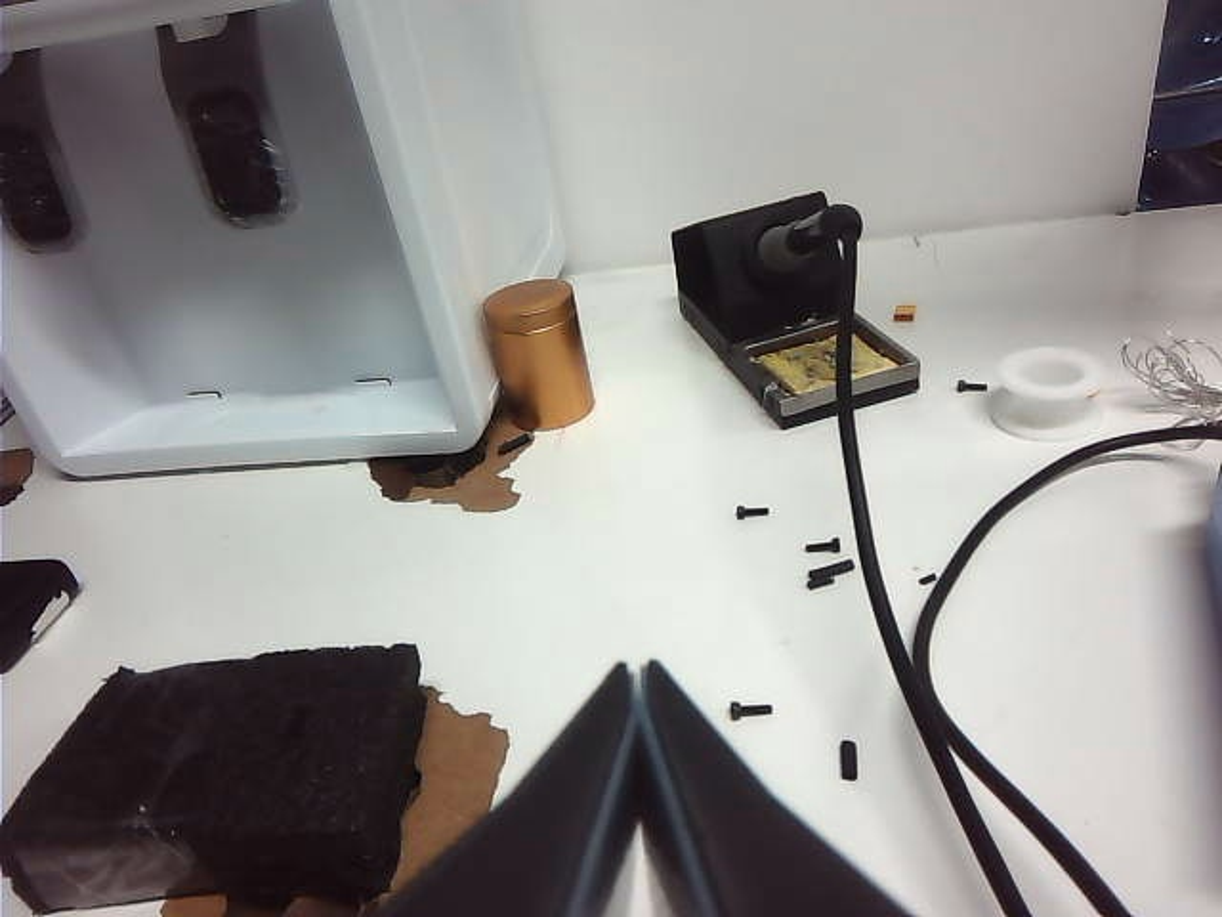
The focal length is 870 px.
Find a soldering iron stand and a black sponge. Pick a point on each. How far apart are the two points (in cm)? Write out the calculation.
Soldering iron stand: at (793, 316), depth ≈ 46.3 cm
Black sponge: at (231, 774), depth ≈ 24.6 cm
Gap across the image ≈ 26.0 cm
Depth gap = 46.3 - 24.6 = 21.7 cm
Total distance = √(gap across the image² + depth gap²) = √(26.0² + 21.7²) = 33.9 cm
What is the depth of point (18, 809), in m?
0.244
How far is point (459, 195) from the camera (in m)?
0.409
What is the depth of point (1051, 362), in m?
0.384
